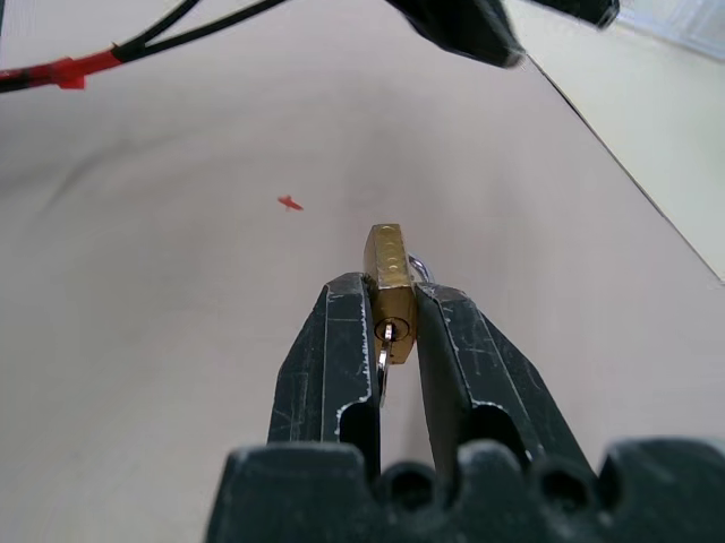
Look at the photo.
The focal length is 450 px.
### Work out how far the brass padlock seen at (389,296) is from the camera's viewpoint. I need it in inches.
4 inches

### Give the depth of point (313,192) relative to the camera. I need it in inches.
10 inches

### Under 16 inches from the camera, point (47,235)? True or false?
true

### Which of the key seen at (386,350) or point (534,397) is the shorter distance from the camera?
point (534,397)

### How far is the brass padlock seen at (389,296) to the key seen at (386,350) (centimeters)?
1 centimeter

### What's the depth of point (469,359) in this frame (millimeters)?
68 millimeters

